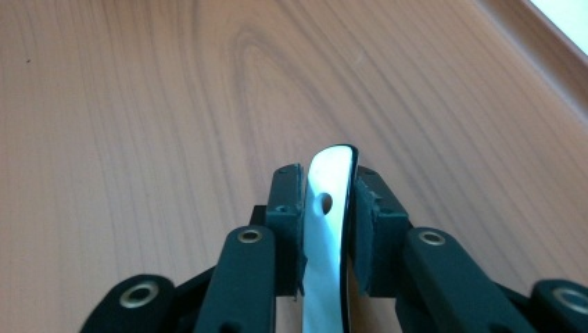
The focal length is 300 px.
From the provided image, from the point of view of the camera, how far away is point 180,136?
0.14m

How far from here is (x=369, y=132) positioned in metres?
0.13

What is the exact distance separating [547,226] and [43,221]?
0.649ft

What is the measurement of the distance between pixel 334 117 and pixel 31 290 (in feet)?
0.46

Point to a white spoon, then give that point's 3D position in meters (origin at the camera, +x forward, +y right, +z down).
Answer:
(326, 229), at (0.077, 0.008, 0.016)

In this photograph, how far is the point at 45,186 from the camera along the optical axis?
0.439 feet

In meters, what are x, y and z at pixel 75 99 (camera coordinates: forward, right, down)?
(0.151, -0.110, -0.034)

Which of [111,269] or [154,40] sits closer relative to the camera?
[111,269]

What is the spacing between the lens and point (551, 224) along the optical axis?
0.349ft

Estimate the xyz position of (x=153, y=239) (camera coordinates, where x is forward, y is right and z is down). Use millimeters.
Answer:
(119, -56, 29)

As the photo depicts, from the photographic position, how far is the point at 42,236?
0.409 feet

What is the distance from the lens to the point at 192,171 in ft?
0.42

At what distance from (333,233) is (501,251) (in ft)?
0.23

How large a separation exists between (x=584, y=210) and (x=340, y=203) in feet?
0.32

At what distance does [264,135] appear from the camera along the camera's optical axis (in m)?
0.13

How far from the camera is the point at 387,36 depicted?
145mm

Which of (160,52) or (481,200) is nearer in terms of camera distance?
(481,200)
